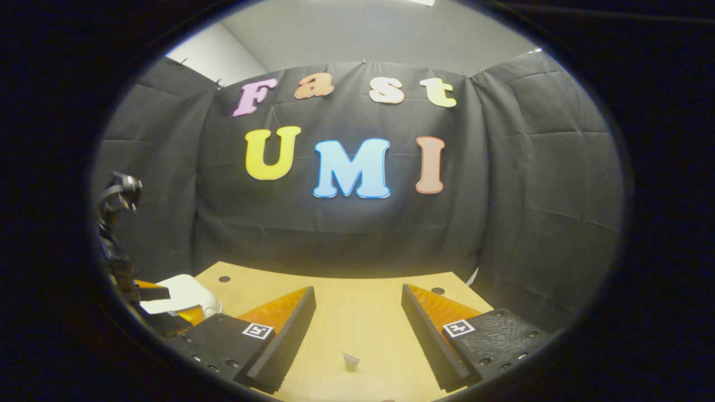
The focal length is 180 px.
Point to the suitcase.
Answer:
(178,293)

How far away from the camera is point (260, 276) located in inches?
22.54

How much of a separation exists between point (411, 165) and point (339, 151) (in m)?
0.34

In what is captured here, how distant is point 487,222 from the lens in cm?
75.9

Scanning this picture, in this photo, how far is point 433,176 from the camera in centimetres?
78.9

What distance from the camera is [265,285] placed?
523mm

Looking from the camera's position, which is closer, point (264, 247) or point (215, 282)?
point (215, 282)

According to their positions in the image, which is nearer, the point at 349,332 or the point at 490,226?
the point at 349,332

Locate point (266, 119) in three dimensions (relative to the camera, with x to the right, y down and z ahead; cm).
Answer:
(-50.1, -53.8, 78.4)

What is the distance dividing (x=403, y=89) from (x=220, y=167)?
1160mm

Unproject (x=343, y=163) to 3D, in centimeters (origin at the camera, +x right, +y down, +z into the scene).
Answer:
(-6.3, -21.6, 78.7)

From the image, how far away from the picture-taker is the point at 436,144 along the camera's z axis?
2.589 feet

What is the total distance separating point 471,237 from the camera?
78.4 centimetres

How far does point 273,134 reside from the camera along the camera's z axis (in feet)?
2.58

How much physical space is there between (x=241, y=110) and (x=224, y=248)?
0.94 meters

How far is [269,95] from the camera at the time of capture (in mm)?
782

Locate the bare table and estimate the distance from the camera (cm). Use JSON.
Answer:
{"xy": [357, 296], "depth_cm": 52.9}

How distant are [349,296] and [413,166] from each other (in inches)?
26.55
